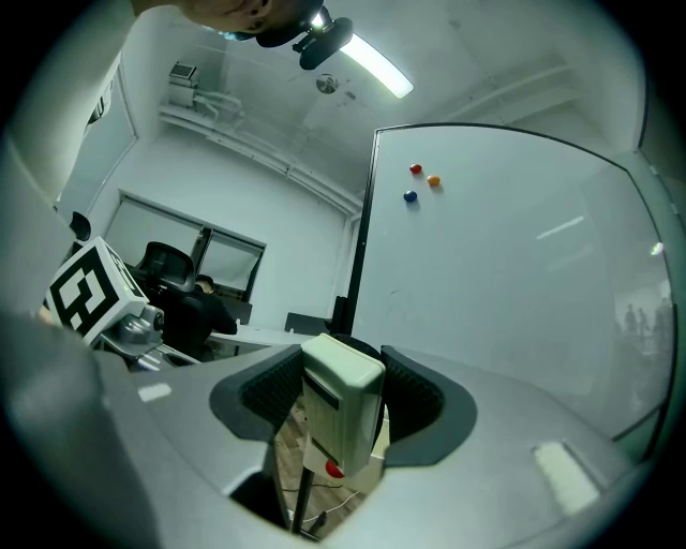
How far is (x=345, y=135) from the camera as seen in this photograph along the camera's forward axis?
76.81 inches

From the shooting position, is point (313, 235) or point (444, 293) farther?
point (313, 235)

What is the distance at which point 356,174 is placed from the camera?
8.421 ft

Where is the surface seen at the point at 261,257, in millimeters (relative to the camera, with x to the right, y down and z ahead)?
(-1045, -156, 1921)

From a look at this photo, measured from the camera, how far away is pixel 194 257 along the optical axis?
1.531m

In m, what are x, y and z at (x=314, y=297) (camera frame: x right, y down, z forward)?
(-0.401, 0.383, 2.217)

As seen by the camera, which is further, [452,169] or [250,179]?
[250,179]

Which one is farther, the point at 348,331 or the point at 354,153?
the point at 354,153

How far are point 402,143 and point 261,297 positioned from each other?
199.4 cm

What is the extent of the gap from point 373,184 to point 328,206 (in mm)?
2248

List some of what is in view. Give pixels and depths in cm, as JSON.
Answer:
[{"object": "eraser", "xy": [341, 403], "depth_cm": 6.8}]

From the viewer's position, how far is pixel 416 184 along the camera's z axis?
32.6 cm

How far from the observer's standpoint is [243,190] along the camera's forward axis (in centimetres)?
175.8

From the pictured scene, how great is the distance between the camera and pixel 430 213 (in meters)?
0.293

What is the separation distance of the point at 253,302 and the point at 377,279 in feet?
6.262

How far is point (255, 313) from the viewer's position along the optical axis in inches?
69.80

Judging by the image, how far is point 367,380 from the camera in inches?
2.65

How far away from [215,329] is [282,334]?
2.636 ft
